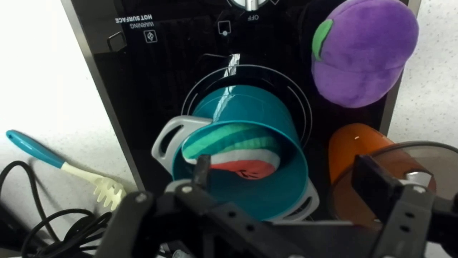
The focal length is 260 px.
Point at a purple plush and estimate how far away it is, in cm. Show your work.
Location: (369, 42)
Edge pixels: (326, 35), (403, 66)
Size in pixels = sqrt((403 - 326)^2 + (66 - 35)^2) = 83 px
Actual size: about 5.8 cm
Distance from the camera = focal length * actual size / size in pixels = 260 * 5.8 / 83 = 18.2 cm
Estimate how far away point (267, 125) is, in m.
0.19
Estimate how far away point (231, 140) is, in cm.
19.4
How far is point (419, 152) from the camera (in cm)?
19.4
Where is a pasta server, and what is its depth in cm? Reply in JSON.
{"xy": [110, 191], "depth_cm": 34.8}
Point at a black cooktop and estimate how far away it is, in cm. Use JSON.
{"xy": [156, 43], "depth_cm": 24.4}
